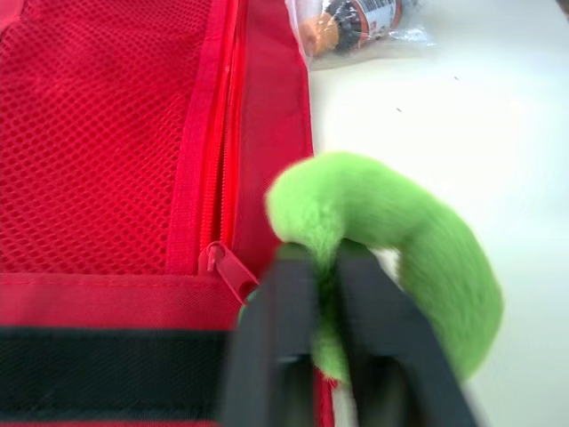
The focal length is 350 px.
1. Pixel 523,307 is how far from the camera?
13.1 centimetres
2. What distance is pixel 6,89 from the camera at?
15.5 centimetres
3. Report the depth value at pixel 421,32.
22.1 centimetres
4. From where the camera is, is pixel 52,155 the more distant one compared to pixel 409,130? Answer yes or no.
no
5. How far back from the lens is pixel 548,282?
13.7 centimetres
6. Say the depth of pixel 115,277.
11.4 centimetres
